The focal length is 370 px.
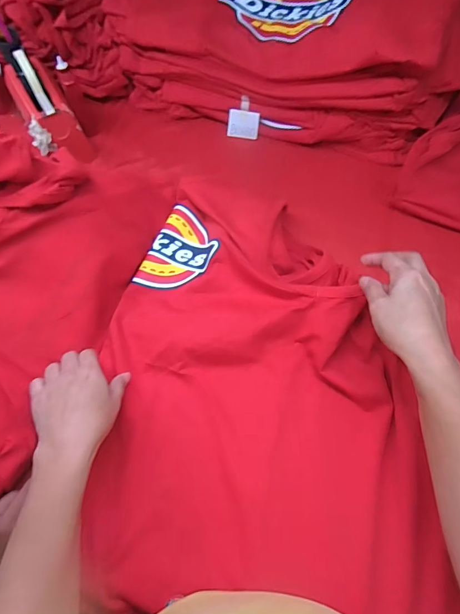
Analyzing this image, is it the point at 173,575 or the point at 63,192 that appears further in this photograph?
the point at 63,192

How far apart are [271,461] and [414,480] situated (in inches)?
6.11

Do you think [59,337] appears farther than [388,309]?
Yes

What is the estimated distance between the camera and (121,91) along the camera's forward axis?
27.83 inches

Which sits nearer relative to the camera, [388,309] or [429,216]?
[388,309]

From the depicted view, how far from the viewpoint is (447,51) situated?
52.6cm

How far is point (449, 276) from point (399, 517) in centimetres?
33.7

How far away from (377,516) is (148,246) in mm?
443

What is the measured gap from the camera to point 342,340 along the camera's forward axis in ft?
1.516

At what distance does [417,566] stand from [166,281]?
442 mm

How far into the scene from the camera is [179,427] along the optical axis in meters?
0.435

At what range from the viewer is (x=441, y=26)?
0.482 metres

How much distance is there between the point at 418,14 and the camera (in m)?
0.498

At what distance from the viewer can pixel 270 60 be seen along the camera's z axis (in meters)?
0.606

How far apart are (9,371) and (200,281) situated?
25.9 cm

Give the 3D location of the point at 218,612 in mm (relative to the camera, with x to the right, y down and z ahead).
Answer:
(-9, 234, 273)

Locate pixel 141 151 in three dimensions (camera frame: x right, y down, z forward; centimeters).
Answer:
(-15.4, -26.9, 66.0)

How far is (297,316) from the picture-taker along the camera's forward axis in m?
0.465

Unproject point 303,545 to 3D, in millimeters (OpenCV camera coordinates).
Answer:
(78, 252, 382)

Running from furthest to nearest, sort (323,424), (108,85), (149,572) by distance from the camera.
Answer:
(108,85) → (323,424) → (149,572)

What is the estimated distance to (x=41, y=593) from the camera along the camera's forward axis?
28.7 centimetres

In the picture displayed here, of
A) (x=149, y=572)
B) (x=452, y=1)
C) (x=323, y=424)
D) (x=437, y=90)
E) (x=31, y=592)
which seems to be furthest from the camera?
(x=437, y=90)

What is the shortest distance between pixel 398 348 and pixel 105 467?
33.4 cm
